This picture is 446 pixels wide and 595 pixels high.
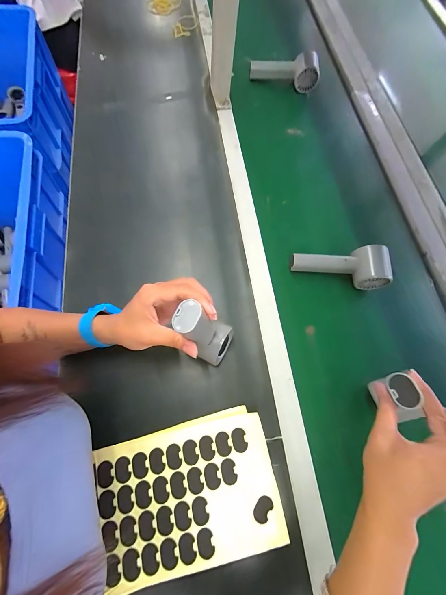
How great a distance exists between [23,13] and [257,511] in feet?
4.389

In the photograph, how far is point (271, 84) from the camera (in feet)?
1.981

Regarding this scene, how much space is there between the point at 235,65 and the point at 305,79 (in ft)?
0.558

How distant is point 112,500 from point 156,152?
59.1cm

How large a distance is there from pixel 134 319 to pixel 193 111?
523mm

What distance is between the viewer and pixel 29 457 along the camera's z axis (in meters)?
0.203

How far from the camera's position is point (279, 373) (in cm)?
37.5

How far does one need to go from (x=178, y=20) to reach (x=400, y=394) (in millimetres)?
963

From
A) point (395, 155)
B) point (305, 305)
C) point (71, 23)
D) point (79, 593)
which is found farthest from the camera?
point (71, 23)

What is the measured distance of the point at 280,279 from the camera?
48.8cm

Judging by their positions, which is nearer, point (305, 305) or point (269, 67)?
point (305, 305)

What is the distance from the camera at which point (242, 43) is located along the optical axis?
40.44 inches

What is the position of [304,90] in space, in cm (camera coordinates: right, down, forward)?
(19.5, -49.3, 59.9)

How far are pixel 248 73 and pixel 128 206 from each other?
441 mm

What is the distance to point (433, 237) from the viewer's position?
48.6 cm

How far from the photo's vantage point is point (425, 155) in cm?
84.8

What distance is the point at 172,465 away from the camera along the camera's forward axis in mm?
327

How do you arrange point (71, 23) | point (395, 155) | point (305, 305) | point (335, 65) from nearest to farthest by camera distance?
point (305, 305) < point (395, 155) < point (335, 65) < point (71, 23)

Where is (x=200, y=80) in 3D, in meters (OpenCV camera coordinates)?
(-0.052, -0.498, 0.578)

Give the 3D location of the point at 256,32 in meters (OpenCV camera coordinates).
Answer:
(0.131, -1.051, 0.998)

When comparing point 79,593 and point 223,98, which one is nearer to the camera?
point 79,593

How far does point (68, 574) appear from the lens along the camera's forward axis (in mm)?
180

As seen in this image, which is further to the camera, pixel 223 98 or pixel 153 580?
pixel 223 98
